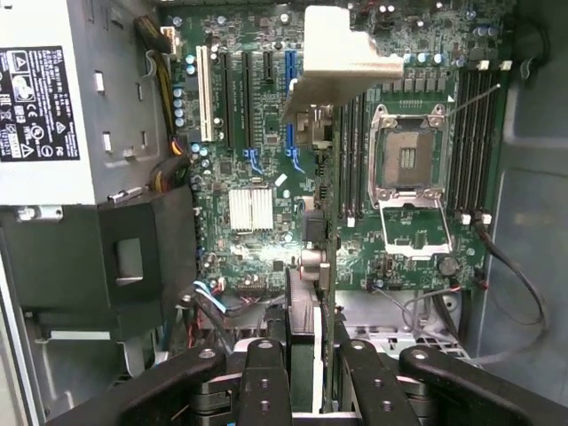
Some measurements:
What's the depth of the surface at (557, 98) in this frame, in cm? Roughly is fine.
28 centimetres.
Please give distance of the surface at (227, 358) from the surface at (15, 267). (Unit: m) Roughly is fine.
0.20 metres.
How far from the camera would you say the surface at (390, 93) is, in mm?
334 millimetres.
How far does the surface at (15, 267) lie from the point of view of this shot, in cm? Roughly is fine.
23 centimetres.
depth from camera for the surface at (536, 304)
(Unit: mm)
296 millimetres.
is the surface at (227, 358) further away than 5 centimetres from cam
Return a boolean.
True
